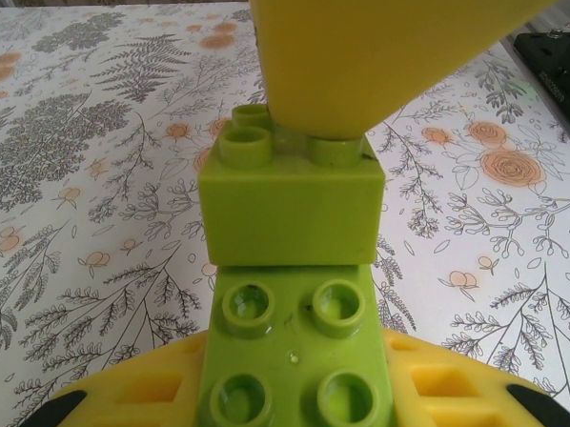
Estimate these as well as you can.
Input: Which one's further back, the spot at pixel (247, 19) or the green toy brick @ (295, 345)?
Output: The spot at pixel (247, 19).
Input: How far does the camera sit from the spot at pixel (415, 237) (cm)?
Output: 21.3 cm.
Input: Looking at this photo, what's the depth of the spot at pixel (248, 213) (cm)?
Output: 6.6 cm.
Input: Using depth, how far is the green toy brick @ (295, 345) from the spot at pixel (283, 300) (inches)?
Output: 0.3 in.
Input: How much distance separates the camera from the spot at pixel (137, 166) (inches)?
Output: 10.7 in.
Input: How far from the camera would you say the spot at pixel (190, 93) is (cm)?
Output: 34.1 cm.
